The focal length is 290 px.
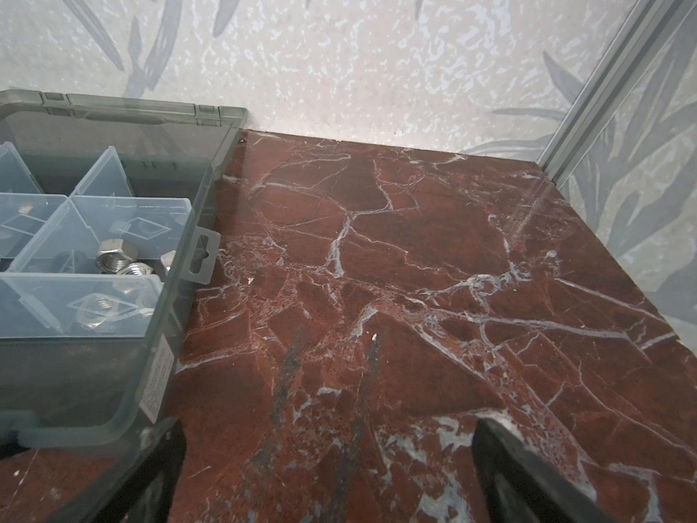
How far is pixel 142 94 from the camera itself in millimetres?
381

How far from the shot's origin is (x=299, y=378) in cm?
18.2

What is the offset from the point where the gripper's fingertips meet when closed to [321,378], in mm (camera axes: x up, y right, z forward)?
(-18, -9, 91)

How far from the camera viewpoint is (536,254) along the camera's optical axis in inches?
11.80

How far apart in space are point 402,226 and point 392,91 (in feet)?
0.673

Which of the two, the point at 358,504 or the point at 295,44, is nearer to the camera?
the point at 358,504

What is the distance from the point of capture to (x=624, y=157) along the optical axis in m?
0.371

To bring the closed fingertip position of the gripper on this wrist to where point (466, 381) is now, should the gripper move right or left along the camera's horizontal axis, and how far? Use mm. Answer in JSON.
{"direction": "right", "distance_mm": 85}

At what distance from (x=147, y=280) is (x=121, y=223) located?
80 mm

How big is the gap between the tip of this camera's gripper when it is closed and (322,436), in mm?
81

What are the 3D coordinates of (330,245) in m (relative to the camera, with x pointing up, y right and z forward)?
(0.013, -0.018, 0.263)

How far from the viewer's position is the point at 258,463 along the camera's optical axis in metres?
0.149

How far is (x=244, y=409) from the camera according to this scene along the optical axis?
0.540 ft

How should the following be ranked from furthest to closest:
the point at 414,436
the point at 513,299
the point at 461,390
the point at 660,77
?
the point at 660,77
the point at 513,299
the point at 461,390
the point at 414,436

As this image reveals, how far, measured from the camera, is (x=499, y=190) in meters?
0.372

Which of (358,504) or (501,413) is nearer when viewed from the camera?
(358,504)

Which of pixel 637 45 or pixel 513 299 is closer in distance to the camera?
pixel 513 299

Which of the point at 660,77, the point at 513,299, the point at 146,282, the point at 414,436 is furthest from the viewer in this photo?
the point at 660,77

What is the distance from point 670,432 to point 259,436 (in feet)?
0.831

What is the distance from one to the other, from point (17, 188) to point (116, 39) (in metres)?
0.247

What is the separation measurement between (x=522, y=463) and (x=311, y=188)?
0.283 metres

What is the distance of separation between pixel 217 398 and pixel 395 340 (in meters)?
0.121

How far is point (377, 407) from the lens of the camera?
7.05 inches

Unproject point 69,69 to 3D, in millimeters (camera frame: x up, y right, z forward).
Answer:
(236, -366, 357)

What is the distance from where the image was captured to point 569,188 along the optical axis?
44.6 centimetres

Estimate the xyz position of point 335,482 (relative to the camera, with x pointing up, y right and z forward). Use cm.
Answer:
(-10.6, -0.7, 15.1)

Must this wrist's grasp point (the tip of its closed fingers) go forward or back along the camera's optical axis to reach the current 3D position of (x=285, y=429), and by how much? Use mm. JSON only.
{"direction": "forward", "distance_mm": 69}
